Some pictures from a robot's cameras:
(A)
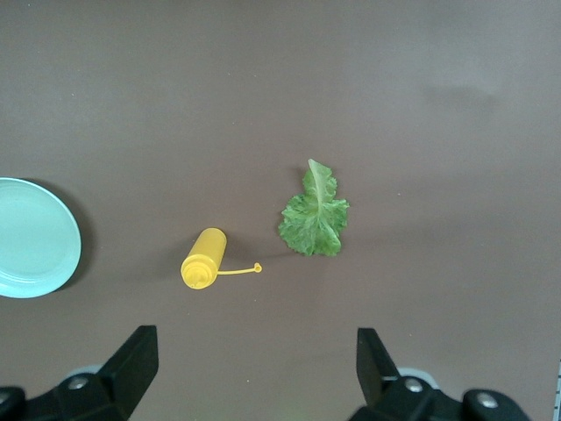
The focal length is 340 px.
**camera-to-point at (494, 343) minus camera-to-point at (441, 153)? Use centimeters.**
approximately 9.8 cm

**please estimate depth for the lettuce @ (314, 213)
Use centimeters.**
approximately 56.8 cm

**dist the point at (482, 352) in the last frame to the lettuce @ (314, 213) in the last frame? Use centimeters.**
approximately 46.2 cm

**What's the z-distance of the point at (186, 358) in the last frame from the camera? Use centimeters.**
approximately 63.0 cm

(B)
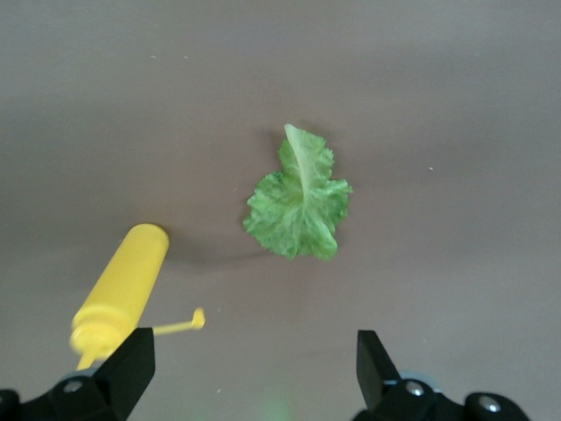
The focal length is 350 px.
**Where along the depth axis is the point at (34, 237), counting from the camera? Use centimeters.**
approximately 38.9 cm

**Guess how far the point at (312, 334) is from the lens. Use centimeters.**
approximately 49.4 cm

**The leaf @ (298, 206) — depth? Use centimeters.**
approximately 37.3 cm

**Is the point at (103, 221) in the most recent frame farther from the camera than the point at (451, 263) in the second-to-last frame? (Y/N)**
N

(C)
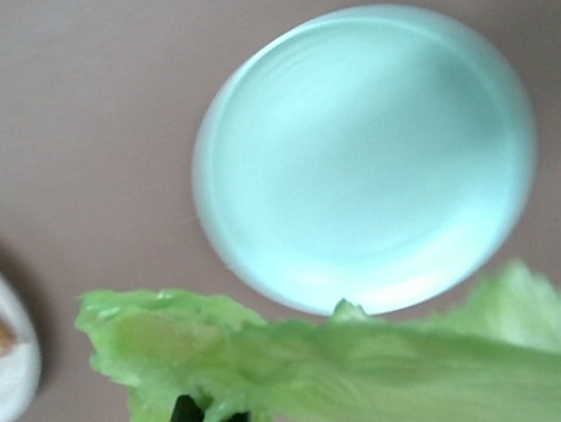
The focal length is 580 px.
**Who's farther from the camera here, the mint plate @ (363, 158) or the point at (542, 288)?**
the mint plate @ (363, 158)

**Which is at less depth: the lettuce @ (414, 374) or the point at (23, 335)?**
the lettuce @ (414, 374)

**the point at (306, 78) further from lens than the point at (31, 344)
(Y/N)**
N

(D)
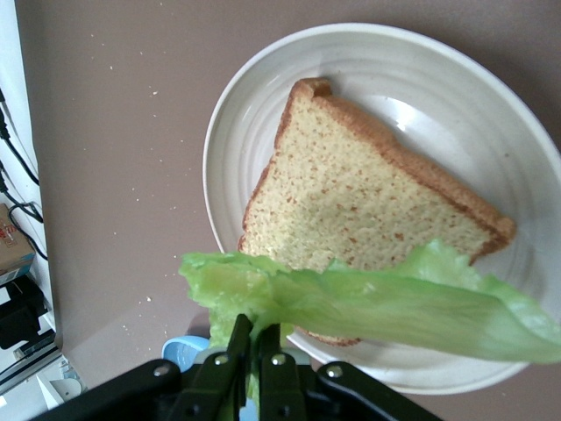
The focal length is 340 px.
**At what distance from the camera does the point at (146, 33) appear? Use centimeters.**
approximately 24.6 cm

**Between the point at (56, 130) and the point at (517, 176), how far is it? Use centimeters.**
approximately 46.8 cm

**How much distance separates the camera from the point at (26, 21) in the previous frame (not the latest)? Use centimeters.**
approximately 35.1 cm

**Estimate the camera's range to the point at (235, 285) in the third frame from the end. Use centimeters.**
approximately 44.2 cm

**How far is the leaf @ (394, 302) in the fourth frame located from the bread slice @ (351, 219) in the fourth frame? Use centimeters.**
approximately 4.8 cm

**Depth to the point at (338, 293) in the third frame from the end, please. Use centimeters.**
approximately 46.1 cm

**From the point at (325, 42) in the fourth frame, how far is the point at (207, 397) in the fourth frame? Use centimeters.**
approximately 14.1 cm

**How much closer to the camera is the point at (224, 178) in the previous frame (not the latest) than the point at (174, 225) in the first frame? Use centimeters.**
20.0 cm

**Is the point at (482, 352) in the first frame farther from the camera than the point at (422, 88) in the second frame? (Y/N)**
Y

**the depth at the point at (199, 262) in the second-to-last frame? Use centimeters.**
approximately 41.6 cm

